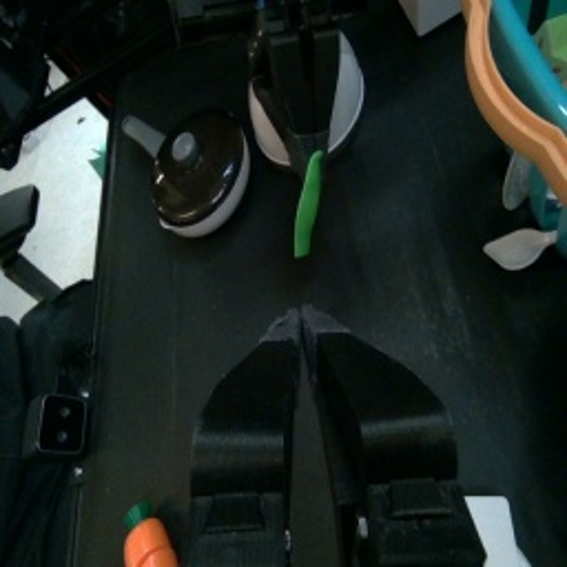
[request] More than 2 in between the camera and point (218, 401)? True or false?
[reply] true
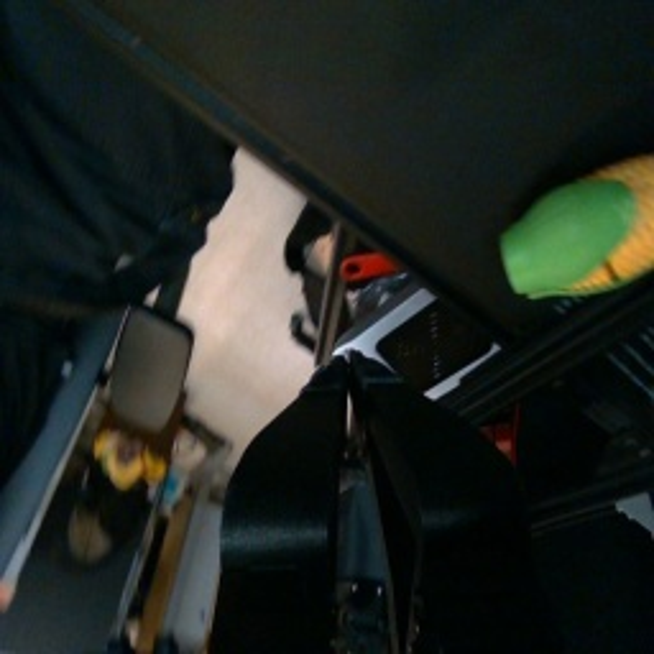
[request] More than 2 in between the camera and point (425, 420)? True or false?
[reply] true
